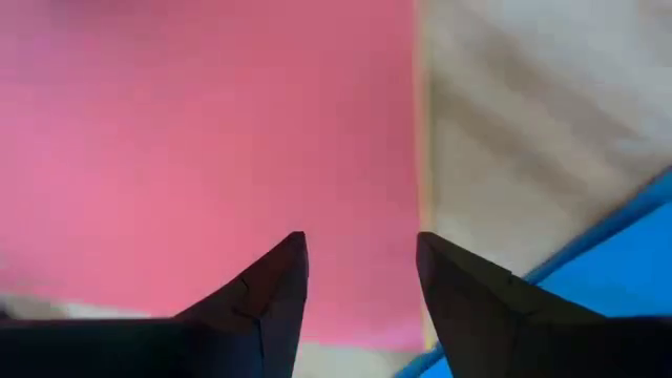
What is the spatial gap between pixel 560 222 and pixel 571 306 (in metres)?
0.071

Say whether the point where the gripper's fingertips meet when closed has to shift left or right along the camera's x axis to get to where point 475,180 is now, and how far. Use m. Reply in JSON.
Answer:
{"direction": "right", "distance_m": 0.041}

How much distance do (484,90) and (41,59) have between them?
0.219m

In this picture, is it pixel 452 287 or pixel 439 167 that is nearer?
pixel 452 287

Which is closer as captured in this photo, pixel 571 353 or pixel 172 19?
pixel 571 353

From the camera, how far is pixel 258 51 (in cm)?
14.0

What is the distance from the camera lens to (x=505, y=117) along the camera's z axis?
0.389 ft

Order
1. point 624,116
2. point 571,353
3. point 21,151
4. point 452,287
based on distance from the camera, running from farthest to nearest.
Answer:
1. point 21,151
2. point 624,116
3. point 452,287
4. point 571,353

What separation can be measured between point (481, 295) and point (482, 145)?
7.0cm

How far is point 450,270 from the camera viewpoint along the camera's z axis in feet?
0.270

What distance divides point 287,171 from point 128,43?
0.322 ft

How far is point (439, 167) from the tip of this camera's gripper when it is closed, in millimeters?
45

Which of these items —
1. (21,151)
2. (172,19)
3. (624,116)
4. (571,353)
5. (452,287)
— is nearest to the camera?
(571,353)

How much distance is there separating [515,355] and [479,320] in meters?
0.011

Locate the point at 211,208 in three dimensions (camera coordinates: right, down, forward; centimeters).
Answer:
(-6.1, 0.9, 16.9)

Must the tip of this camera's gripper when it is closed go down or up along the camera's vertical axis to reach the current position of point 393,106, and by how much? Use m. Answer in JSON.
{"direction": "up", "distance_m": 0.050}

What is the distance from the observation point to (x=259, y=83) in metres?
0.143

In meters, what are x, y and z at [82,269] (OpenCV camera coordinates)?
(-0.161, 0.050, 0.216)

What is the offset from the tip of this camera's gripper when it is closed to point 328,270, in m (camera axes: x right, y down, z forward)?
(-0.014, 0.018, 0.049)

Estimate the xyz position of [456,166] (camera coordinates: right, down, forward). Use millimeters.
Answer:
(45, -9, 128)

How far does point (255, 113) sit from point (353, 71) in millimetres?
46

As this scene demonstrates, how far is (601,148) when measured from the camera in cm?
11.1

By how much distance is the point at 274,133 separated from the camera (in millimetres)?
147

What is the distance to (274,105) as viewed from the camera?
14.4cm

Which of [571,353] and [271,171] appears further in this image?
[271,171]

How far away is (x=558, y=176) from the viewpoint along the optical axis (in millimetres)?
118

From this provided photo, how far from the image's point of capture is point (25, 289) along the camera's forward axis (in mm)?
242
